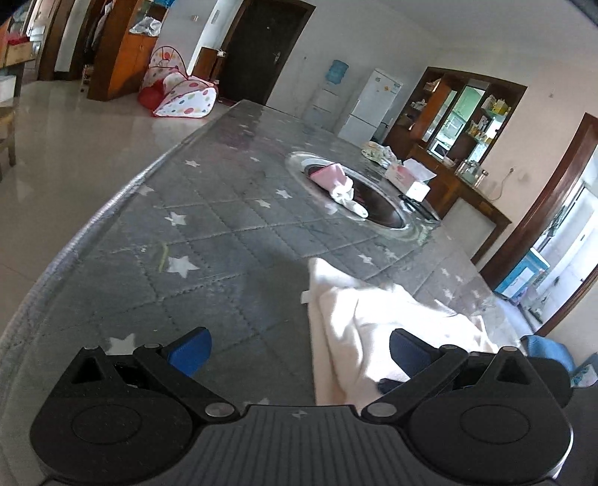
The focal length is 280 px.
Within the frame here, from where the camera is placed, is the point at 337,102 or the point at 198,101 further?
the point at 337,102

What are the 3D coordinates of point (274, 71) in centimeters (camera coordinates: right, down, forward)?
(-41.1, -296.7, 357.7)

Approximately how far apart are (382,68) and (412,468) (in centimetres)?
473.1

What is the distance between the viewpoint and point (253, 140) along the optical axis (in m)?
0.540

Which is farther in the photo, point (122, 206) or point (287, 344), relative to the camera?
point (122, 206)

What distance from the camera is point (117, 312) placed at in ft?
0.514

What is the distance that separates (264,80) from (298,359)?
4.575 meters

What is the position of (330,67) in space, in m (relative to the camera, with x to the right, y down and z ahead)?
(0.452, -2.980, 3.459)

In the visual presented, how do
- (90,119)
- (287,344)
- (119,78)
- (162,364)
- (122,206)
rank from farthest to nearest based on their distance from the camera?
(119,78) > (90,119) > (122,206) > (287,344) > (162,364)

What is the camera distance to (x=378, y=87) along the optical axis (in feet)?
10.807

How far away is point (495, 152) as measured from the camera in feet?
6.712

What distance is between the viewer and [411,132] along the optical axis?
3686 mm

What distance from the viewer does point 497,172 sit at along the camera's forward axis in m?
2.020

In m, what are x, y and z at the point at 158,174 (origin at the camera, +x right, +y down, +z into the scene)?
(-0.176, -0.109, 0.298)

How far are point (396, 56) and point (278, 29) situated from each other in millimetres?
1878

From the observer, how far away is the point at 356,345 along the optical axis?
0.661 feet

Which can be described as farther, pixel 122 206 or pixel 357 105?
pixel 357 105

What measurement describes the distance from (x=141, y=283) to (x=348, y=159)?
2.315ft

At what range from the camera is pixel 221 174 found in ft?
1.192

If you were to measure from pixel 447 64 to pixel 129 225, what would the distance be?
15.166ft

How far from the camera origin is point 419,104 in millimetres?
3567

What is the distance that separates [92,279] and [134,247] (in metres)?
0.050

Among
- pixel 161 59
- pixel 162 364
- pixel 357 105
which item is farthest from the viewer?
pixel 357 105
